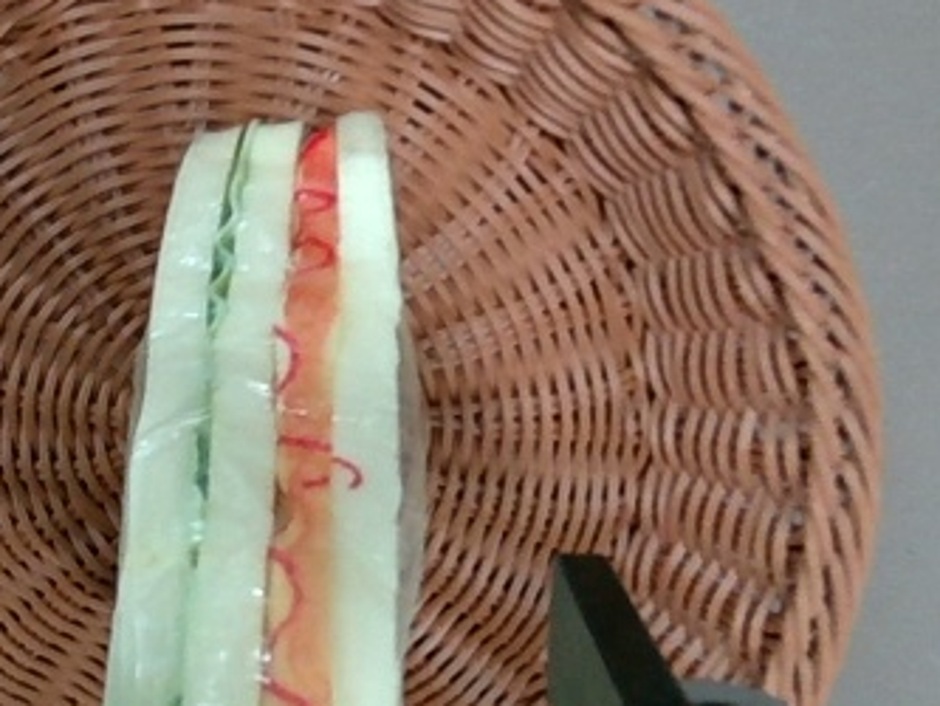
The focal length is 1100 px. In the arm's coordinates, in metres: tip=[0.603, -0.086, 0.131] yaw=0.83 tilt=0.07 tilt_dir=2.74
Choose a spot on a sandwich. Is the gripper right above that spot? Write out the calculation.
Sandwich: pixel (269, 487)
Going straight down, the gripper lands at: (252, 497)
Gap right in the image ≈ 0.003 m
Gap up in the image ≈ 0.000 m
Image right, in the arm's axes = (cos(yaw), sin(yaw)) = (cos(0.83), sin(0.83)) = (0.675, 0.738)
Image up, in the arm's axes = (-sin(yaw), cos(yaw)) = (-0.738, 0.675)
Move = gap right × image right + gap up × image up = 0.003 × (0.675, 0.738) + 0.000 × (-0.738, 0.675) = (0.002, 0.002) m
Goal = tip + move = (0.603, -0.086) + (0.002, 0.002) = (0.605, -0.084) m
Distance to move = √(0.002² + 0.002²) = 0.003 m
Lined up (within 0.02 m)? 0.003 < 0.02, so yes
